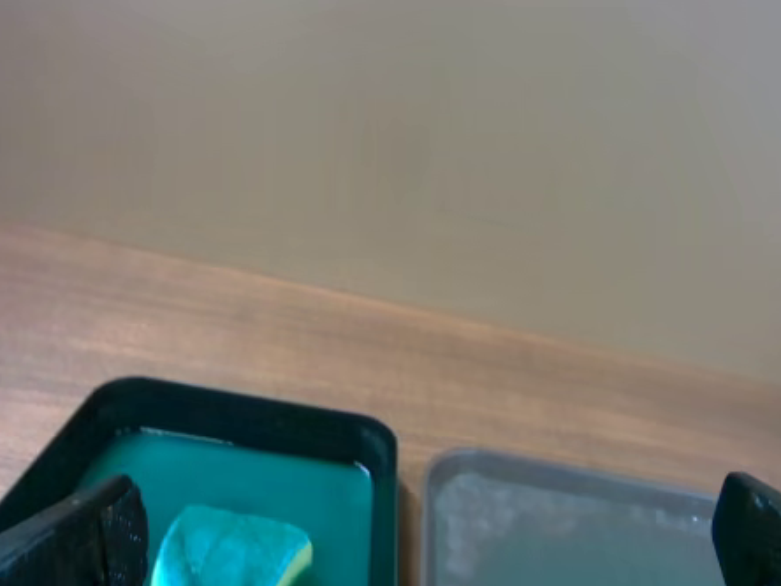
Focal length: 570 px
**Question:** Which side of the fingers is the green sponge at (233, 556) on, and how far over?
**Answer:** In the left-right direction, the green sponge at (233, 556) is displaced from the claw by 94 mm left.

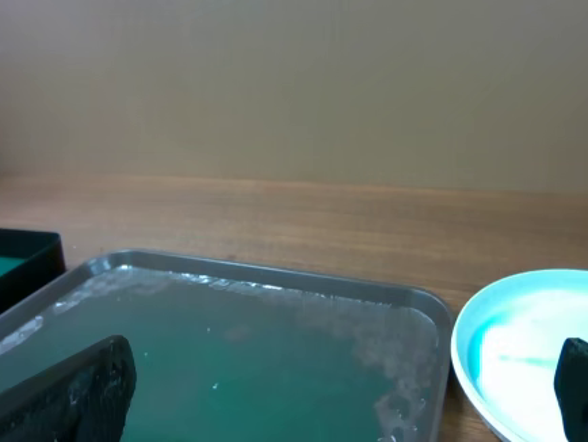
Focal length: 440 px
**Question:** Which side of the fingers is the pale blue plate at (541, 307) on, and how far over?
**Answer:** In the left-right direction, the pale blue plate at (541, 307) is displaced from the claw by 161 mm right.

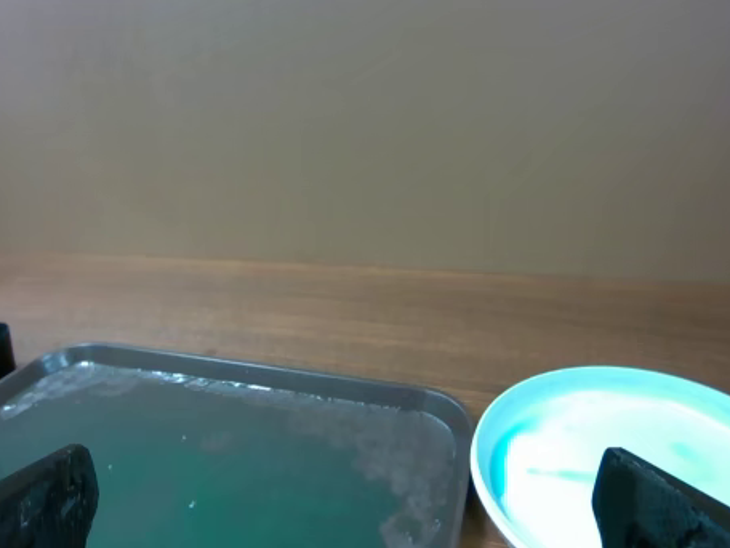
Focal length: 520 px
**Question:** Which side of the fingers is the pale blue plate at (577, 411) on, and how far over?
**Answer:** In the left-right direction, the pale blue plate at (577, 411) is displaced from the claw by 161 mm right.

